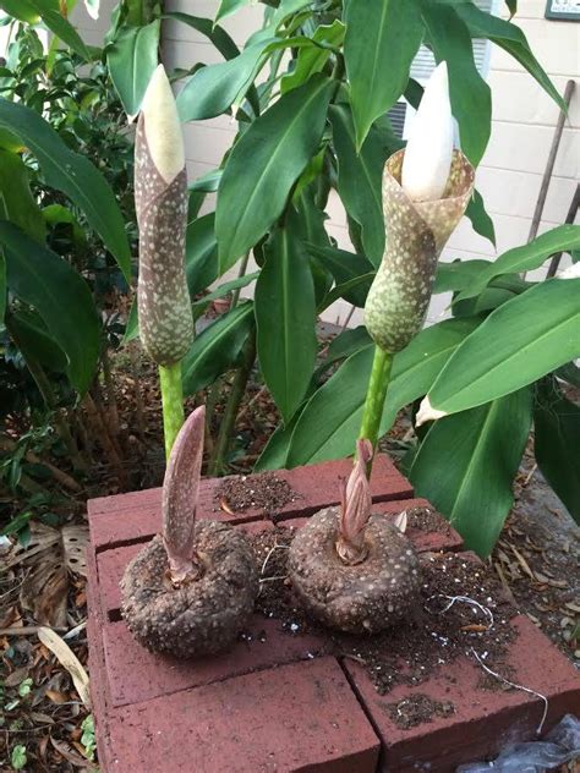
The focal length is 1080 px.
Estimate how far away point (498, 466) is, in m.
0.827
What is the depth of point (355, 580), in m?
0.608
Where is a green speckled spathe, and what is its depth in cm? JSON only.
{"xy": [411, 253], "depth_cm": 52.9}
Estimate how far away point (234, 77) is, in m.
0.785
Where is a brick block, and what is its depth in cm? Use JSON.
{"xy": [304, 481], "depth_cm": 74.7}
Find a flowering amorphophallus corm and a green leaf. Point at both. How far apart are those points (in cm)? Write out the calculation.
Flowering amorphophallus corm: at (164, 245), depth ≈ 52.7 cm
Green leaf: at (267, 168), depth ≈ 79.3 cm
Gap across the image ≈ 10.2 cm
Depth gap = 79.3 - 52.7 = 26.6 cm
Total distance = √(gap across the image² + depth gap²) = √(10.2² + 26.6²) = 28.5 cm
